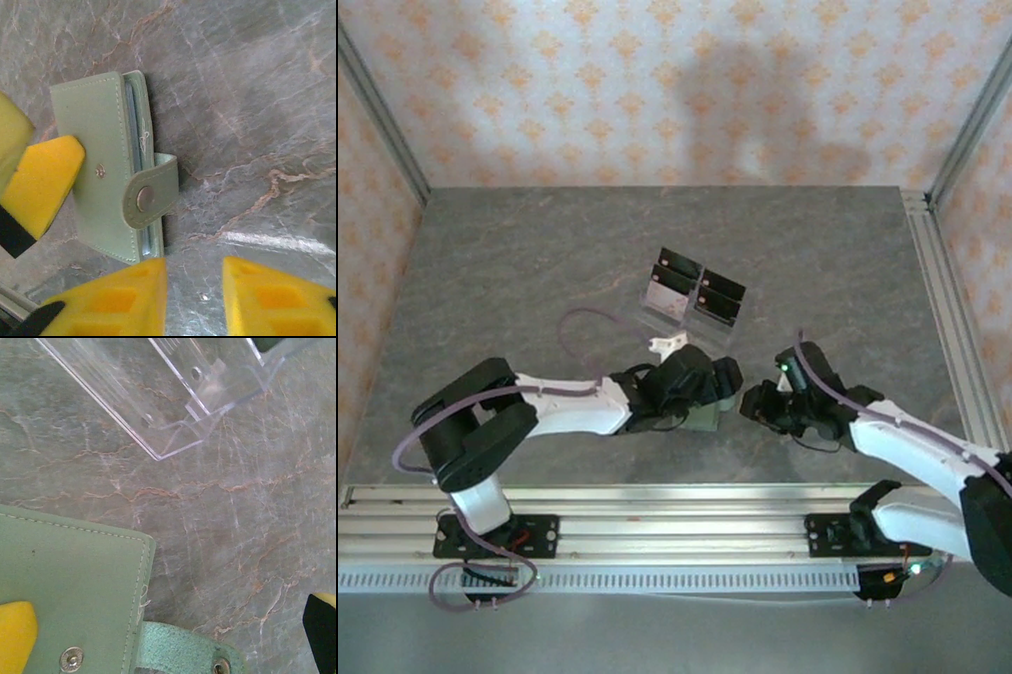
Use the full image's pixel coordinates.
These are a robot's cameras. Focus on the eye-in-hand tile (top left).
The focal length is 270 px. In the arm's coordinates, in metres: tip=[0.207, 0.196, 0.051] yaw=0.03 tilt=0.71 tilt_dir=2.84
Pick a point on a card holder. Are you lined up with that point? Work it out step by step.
Card holder: pixel (98, 151)
Where the gripper would land if lowered vertically: (246, 229)
Error right in the image: about -0.085 m
Error up in the image: about 0.028 m
Image right, in the arm's axes = (cos(yaw), sin(yaw)) = (cos(0.03), sin(0.03)) = (1.000, 0.030)
Image up, in the arm's axes = (-sin(yaw), cos(yaw)) = (-0.030, 1.000)
Move = error right * image right + error up * image up = -0.085 * (1.000, 0.030) + 0.028 * (-0.030, 1.000) = (-0.086, 0.025) m
Target = tip + move = (0.207, 0.196) + (-0.086, 0.025) = (0.121, 0.221) m
Distance to move = sqrt((-0.086)^2 + 0.025^2) = 0.090 m
Lined up (within 0.02 m)? 0.090 >= 0.02, so no
